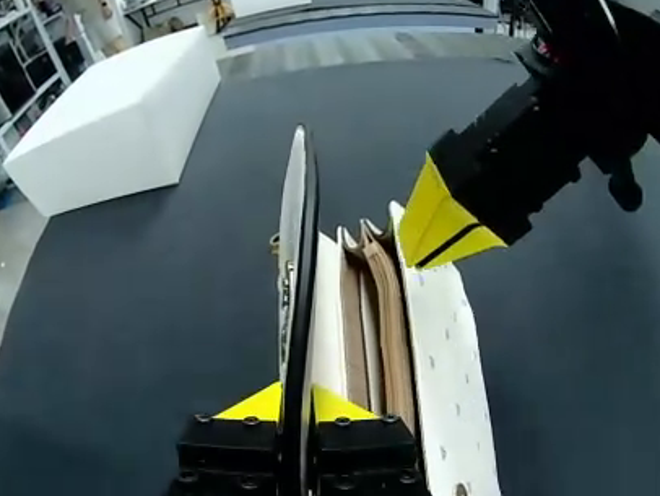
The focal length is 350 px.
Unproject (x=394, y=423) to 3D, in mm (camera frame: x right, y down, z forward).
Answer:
(19, 48, 86)

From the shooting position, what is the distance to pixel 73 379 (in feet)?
0.946

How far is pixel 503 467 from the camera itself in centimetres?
21.6

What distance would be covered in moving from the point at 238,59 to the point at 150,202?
1.794 feet

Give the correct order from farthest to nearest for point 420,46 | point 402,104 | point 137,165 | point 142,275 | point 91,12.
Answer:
point 91,12 > point 420,46 > point 402,104 > point 137,165 > point 142,275

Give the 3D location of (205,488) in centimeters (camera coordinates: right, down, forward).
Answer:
(-2.8, 5.8, 6.4)

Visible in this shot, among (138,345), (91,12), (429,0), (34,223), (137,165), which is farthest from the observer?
(91,12)

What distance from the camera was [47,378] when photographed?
28.9 cm

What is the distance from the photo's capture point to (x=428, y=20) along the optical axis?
990 mm

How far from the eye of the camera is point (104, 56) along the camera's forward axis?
300.9 cm

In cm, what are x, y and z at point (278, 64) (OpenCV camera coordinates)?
(-11.0, -43.4, 72.3)

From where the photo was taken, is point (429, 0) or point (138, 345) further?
point (429, 0)

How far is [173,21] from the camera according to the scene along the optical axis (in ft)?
12.591

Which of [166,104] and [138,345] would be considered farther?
[166,104]

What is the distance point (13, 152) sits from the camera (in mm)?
384

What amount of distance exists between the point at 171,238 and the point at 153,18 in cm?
545.2

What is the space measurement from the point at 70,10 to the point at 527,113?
476.9cm

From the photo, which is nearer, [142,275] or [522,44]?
[142,275]

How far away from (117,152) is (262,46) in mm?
817

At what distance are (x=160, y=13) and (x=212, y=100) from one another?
16.753 feet

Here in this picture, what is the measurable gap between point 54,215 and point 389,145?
23.28 inches

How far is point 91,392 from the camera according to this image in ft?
0.916

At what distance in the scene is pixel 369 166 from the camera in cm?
44.9
